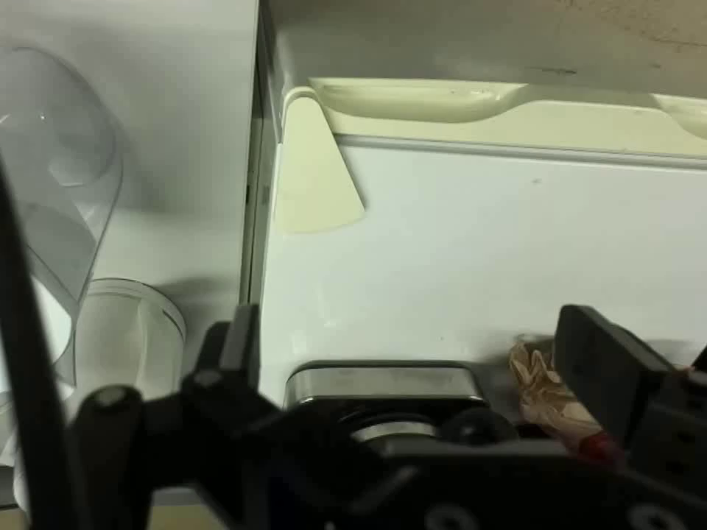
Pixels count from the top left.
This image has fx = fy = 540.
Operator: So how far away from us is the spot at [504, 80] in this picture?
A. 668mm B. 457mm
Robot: B.
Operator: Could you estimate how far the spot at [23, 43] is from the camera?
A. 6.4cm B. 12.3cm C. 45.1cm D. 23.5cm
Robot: C.
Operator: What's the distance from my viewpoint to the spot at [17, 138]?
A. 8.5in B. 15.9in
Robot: B.
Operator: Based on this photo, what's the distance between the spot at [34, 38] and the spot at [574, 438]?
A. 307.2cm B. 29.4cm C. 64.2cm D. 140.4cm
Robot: C.
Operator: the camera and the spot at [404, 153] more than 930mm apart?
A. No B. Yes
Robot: A.
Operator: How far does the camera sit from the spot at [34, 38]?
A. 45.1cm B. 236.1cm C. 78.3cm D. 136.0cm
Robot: A.
